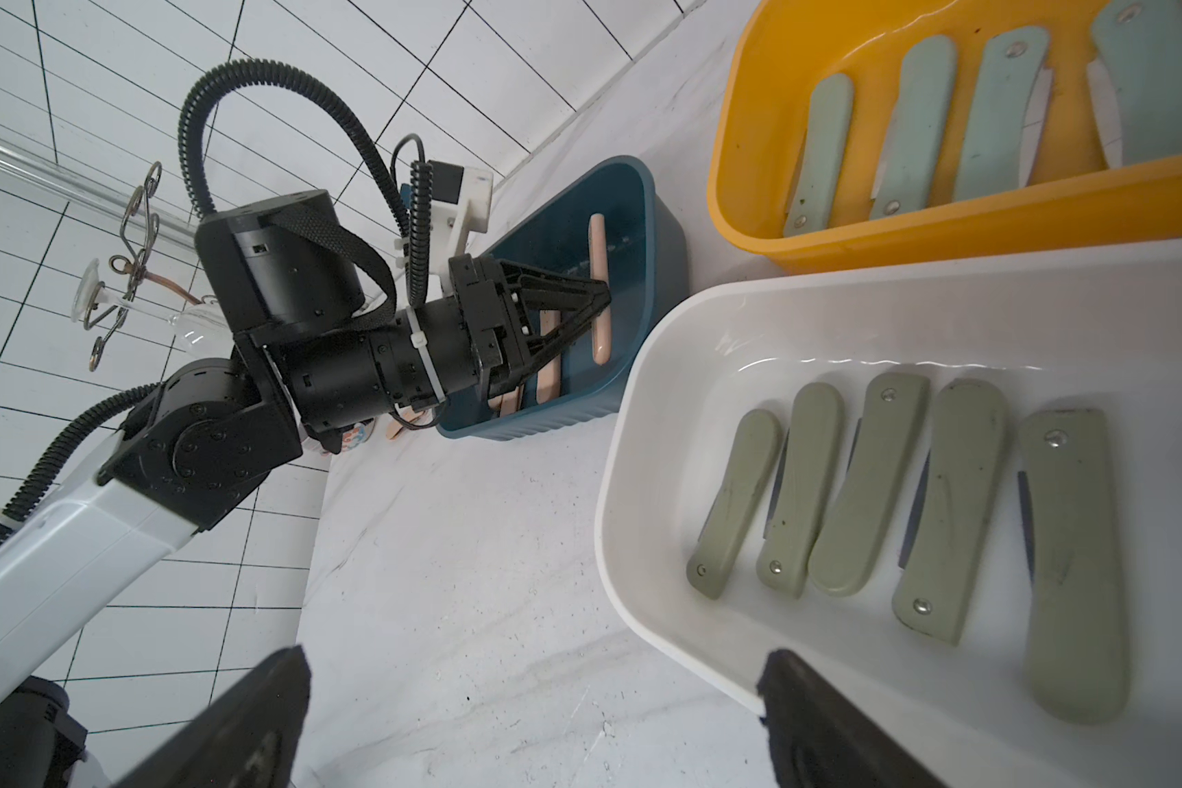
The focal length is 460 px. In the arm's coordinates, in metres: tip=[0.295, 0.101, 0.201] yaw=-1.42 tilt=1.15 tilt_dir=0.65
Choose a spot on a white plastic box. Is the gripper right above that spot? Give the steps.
White plastic box: pixel (635, 455)
Spot straight below the gripper: (833, 669)
Gap right in the picture ~ -0.060 m
Gap up in the picture ~ 0.099 m
Picture right, in the arm's axes = (cos(yaw), sin(yaw)) = (cos(-1.42), sin(-1.42)) = (0.150, -0.989)
Picture up, in the arm's axes = (-sin(yaw), cos(yaw)) = (0.989, 0.150)
Move = gap right * picture right + gap up * picture up = -0.060 * (0.150, -0.989) + 0.099 * (0.989, 0.150) = (0.089, 0.074) m
Target = tip + move = (0.295, 0.101) + (0.089, 0.074) = (0.384, 0.175) m
Distance to move = sqrt(0.089**2 + 0.074**2) = 0.116 m
Lined up (within 0.02 m)? 0.116 >= 0.02, so no
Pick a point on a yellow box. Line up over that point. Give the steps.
Yellow box: pixel (962, 214)
Spot straight below the gripper: (833, 669)
Gap right in the picture ~ 0.097 m
Gap up in the picture ~ 0.134 m
Picture right, in the arm's axes = (cos(yaw), sin(yaw)) = (cos(-1.42), sin(-1.42)) = (0.150, -0.989)
Picture up, in the arm's axes = (-sin(yaw), cos(yaw)) = (0.989, 0.150)
Move = gap right * picture right + gap up * picture up = 0.097 * (0.150, -0.989) + 0.134 * (0.989, 0.150) = (0.147, -0.076) m
Target = tip + move = (0.295, 0.101) + (0.147, -0.076) = (0.442, 0.025) m
Distance to move = sqrt(0.147**2 + (-0.076)**2) = 0.165 m
Lined up to begin with (within 0.02 m)? 0.165 >= 0.02, so no
